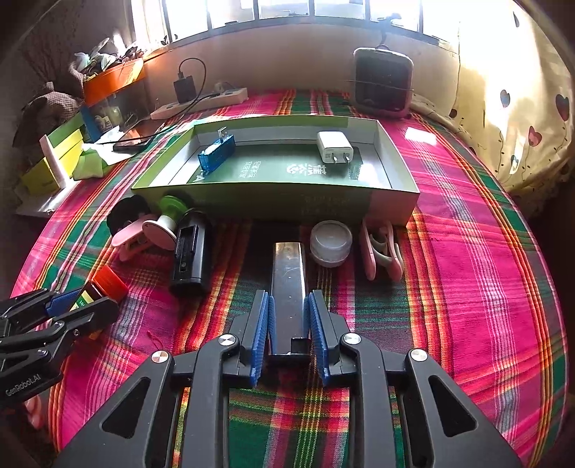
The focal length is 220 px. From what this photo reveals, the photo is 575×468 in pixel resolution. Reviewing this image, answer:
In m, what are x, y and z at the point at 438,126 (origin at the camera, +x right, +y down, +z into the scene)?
(0.319, -0.240, 0.332)

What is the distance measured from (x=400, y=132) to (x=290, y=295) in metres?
0.324

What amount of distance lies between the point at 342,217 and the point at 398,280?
6.3 cm

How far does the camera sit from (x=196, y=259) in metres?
0.132

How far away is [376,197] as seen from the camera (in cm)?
14.4

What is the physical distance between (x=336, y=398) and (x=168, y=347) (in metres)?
0.103

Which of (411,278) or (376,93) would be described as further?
(376,93)

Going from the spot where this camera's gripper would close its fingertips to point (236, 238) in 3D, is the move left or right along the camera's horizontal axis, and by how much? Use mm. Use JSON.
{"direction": "left", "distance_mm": 39}

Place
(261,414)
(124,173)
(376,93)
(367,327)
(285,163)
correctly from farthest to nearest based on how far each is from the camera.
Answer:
(376,93) → (124,173) → (285,163) → (367,327) → (261,414)

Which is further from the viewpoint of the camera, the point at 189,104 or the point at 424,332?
the point at 189,104

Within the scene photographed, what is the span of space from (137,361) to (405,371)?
15.1cm

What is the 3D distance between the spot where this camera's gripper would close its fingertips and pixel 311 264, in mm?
32

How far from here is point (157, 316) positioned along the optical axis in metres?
0.127

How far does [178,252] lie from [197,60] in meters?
0.627

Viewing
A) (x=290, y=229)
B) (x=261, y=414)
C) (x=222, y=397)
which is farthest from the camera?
(x=290, y=229)

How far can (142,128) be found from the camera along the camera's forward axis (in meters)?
0.353

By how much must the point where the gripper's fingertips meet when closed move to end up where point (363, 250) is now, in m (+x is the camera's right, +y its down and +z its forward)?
(0.050, -0.031, 0.010)

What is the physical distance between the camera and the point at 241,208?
6.58 inches

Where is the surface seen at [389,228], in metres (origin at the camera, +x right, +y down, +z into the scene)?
(0.071, -0.009, 0.140)

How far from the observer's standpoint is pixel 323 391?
0.314 feet

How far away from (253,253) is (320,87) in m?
0.529

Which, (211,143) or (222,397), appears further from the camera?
(211,143)

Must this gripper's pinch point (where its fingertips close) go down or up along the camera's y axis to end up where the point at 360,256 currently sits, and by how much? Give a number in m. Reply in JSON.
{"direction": "up", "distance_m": 0.026}

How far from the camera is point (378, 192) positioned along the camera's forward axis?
0.141 metres

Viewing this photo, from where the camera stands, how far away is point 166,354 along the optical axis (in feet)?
0.218

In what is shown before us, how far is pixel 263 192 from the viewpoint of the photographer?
0.503ft

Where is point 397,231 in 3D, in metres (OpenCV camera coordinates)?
(0.088, -0.008, 0.160)
